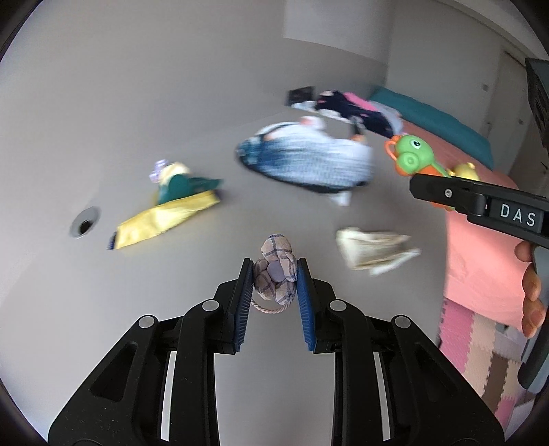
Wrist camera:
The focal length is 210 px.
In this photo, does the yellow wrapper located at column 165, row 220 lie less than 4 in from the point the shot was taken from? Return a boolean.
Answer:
False
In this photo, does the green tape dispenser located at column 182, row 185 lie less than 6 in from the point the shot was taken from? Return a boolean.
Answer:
False
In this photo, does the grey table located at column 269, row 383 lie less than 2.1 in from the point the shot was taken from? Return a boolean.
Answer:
False
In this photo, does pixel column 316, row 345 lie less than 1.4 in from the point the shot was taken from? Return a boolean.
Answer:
False
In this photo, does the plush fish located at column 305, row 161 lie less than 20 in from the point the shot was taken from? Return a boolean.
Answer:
True
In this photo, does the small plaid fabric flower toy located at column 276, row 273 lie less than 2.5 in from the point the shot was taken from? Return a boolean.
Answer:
False
